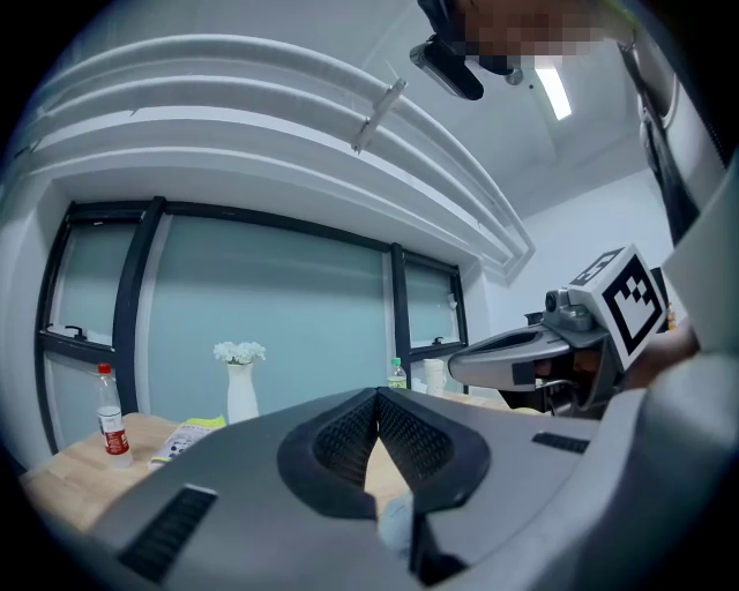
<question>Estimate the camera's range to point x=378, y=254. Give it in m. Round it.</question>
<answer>1.41</answer>
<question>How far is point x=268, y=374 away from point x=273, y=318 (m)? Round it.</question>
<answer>0.32</answer>
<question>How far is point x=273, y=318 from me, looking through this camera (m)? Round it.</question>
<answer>0.90</answer>
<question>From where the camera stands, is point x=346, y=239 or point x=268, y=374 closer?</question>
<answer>point x=268, y=374</answer>
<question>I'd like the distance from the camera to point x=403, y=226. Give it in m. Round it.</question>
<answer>1.18</answer>
